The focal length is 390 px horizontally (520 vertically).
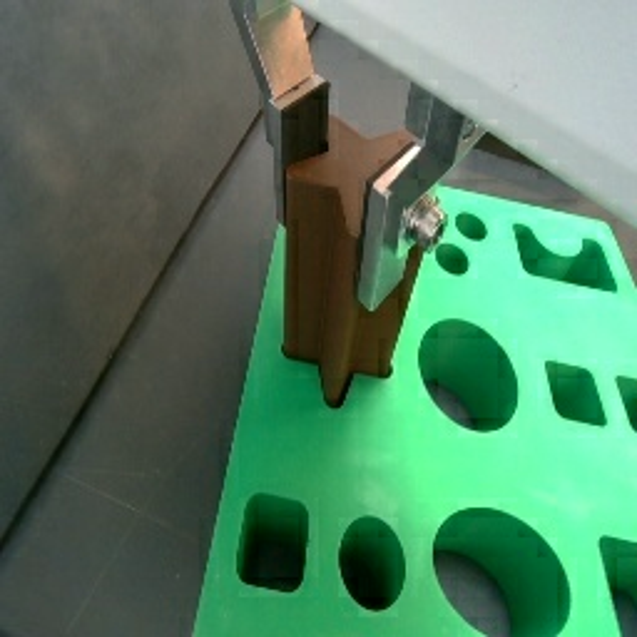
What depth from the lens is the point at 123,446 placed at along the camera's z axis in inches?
8.57

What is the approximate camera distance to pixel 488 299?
226 mm

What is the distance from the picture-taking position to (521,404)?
19.4cm

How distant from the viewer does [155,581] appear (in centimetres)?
18.7

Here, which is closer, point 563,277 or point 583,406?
point 583,406

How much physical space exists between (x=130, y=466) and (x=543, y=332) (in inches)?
9.33

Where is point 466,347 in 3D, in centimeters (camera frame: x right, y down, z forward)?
(9.0, 1.1, 22.5)

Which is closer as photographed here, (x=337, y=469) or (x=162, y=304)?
(x=337, y=469)

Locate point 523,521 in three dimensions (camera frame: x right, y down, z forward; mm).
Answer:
(91, 64, 165)

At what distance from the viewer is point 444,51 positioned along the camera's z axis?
0.228ft

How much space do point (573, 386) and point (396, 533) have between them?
0.130 m

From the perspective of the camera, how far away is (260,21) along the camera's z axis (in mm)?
113

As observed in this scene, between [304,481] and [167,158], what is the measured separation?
0.716 feet

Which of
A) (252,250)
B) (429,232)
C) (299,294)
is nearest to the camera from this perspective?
(429,232)

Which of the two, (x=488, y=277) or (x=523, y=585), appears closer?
(x=523, y=585)

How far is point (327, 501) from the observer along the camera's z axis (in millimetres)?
162

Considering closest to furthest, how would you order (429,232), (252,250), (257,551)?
(429,232)
(257,551)
(252,250)

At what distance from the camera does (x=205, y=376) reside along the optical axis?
244 mm

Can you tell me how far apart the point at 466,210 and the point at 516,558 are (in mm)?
165

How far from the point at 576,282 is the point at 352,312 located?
0.723ft

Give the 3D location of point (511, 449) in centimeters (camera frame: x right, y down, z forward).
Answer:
(9.4, 4.5, 18.1)

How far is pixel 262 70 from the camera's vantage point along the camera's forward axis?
11.9 cm

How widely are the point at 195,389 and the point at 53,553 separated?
0.302 feet
